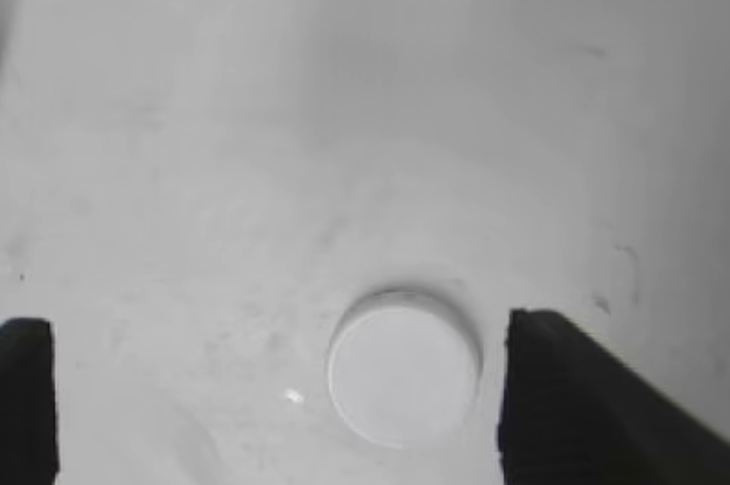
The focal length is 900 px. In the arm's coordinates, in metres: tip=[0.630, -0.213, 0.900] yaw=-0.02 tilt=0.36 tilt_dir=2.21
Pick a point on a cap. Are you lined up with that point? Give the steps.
Cap: pixel (403, 366)
Where the gripper would land: (374, 224)
Error right in the image ≈ 0.008 m
Error up in the image ≈ -0.036 m
Image right, in the arm's axes = (cos(yaw), sin(yaw)) = (cos(-0.02), sin(-0.02)) = (1.000, -0.020)
Image up, in the arm's axes = (-sin(yaw), cos(yaw)) = (0.020, 1.000)
Move = error right × image right + error up × image up = 0.008 × (1.000, -0.020) + (-0.036) × (0.020, 1.000) = (0.007, -0.036) m
Goal = tip + move = (0.630, -0.213) + (0.007, -0.036) = (0.637, -0.249) m
Distance to move = √(0.007² + (-0.036)²) = 0.037 m
Lined up (within 0.02 m)? 0.037 ≥ 0.02, so no
